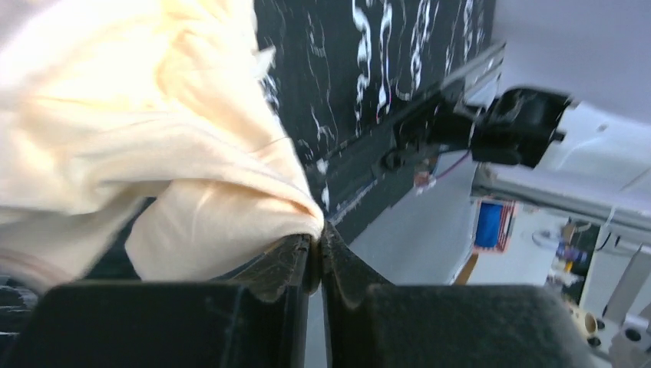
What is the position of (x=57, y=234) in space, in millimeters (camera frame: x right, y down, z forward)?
(-127, 23, 158)

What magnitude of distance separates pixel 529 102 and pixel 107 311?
0.437 meters

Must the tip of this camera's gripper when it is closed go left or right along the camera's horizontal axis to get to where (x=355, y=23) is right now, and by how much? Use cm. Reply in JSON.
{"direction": "right", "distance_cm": 3.4}

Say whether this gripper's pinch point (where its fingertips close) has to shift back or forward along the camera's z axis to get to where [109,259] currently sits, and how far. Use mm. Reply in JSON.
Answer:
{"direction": "forward", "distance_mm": 35}

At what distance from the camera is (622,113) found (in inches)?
21.47

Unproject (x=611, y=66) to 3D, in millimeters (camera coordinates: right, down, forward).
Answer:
(466, -193, 523)

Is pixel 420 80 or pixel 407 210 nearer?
pixel 420 80

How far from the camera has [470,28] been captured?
0.488 m

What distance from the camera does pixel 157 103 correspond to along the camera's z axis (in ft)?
0.529

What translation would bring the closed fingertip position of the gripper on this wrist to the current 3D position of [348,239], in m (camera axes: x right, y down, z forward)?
(0.035, 0.042, 0.231)

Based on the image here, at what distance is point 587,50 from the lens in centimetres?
53.3

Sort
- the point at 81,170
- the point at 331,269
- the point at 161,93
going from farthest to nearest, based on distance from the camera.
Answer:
1. the point at 161,93
2. the point at 81,170
3. the point at 331,269

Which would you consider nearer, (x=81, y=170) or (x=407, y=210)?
(x=81, y=170)

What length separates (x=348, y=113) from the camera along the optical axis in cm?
31.6

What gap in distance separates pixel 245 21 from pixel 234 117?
0.081 meters

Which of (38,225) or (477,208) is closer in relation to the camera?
(38,225)

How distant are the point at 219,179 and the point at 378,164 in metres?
0.275

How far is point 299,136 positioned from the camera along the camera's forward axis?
0.900ft

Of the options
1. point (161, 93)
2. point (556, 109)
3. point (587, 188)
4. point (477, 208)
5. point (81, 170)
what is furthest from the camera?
point (477, 208)

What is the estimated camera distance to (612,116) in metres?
0.342

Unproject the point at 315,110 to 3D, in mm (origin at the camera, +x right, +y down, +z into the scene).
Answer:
(-4, -64, 280)

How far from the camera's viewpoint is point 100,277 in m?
0.184

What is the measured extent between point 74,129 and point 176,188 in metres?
0.051

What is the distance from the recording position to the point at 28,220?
5.80 inches

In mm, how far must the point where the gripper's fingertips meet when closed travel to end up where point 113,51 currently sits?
125

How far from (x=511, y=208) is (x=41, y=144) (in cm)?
113.7

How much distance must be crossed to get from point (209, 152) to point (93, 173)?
0.053 meters
